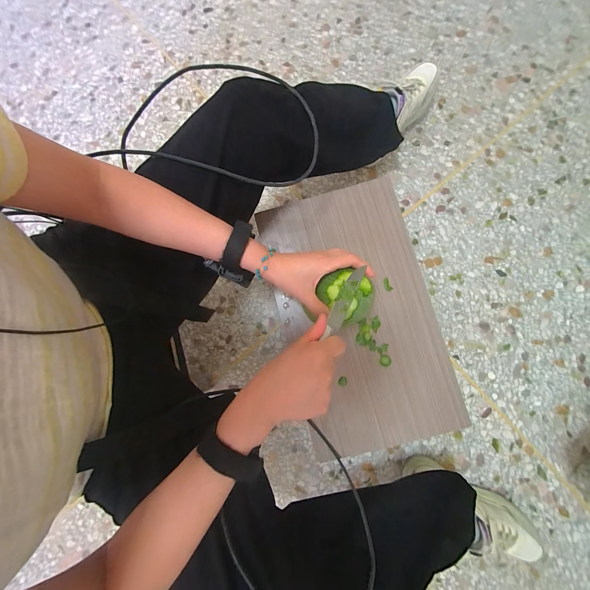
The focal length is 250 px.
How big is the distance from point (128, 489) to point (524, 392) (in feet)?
2.546

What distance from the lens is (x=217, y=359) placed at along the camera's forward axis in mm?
607

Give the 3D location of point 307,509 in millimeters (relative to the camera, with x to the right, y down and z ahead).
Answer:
(20, 342, 398)

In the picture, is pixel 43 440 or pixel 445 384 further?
pixel 445 384

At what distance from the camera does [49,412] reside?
0.189 m

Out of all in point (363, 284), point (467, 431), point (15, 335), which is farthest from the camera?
point (467, 431)

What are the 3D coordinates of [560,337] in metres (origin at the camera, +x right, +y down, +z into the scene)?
(0.622, 0.099, 0.587)

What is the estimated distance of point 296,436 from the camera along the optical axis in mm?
577

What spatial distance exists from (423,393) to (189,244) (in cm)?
45.5

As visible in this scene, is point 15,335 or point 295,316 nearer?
point 15,335

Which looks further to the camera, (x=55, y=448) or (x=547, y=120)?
(x=547, y=120)

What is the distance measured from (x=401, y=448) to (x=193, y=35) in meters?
1.232

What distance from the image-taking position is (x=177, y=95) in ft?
2.294

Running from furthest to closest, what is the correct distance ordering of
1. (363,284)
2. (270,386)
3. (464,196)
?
(464,196) > (363,284) > (270,386)

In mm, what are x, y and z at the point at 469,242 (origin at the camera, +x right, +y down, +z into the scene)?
(428, -128, 615)

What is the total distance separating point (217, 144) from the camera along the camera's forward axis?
42.1 cm

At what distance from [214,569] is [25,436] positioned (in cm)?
23.3

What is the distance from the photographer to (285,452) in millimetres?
573

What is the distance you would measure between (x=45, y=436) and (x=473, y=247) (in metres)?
0.788

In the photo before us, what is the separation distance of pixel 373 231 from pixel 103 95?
0.866 meters

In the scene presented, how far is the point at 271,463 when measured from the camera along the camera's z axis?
0.569m

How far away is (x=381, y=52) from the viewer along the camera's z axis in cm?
70.3

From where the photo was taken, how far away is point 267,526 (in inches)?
12.60
